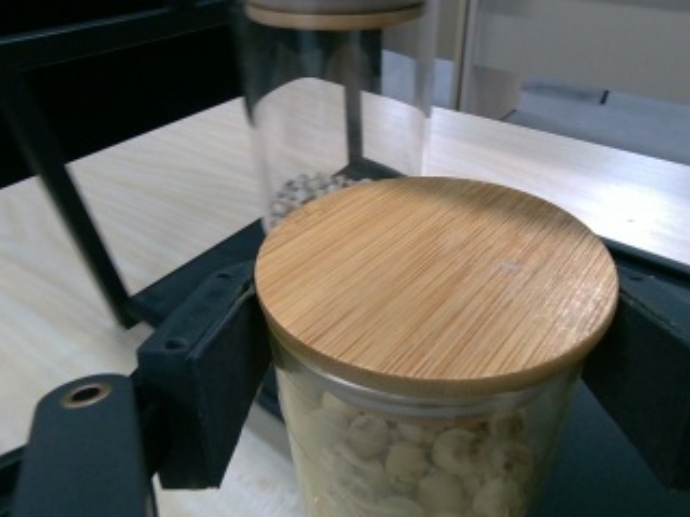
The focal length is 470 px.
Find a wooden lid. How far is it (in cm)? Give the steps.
Position in the image: (436, 283)
Opposite edges: (257, 287), (615, 287)
Apparent size = 615 - 257 = 358 px
Real size: about 5.7 cm
Depth = focal length * real size / apparent size = 470 * 5.7 / 358 = 7.5 cm
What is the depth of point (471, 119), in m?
0.476
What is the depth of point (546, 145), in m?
0.429
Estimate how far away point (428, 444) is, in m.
0.067
